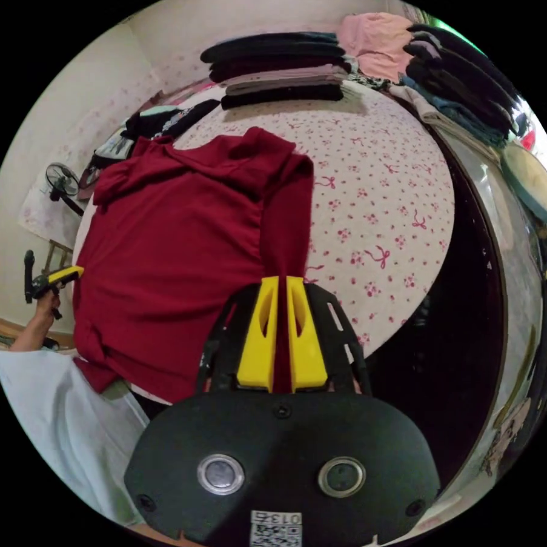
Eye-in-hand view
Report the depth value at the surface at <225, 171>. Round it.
21 centimeters
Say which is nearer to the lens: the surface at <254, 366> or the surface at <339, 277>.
The surface at <254, 366>
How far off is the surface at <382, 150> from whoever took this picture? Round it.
21 centimeters
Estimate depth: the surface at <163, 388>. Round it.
16 centimeters
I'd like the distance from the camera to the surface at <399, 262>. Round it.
16 centimeters
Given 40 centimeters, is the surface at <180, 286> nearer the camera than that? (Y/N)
Y
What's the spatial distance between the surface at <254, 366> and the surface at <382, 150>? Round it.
36 centimeters
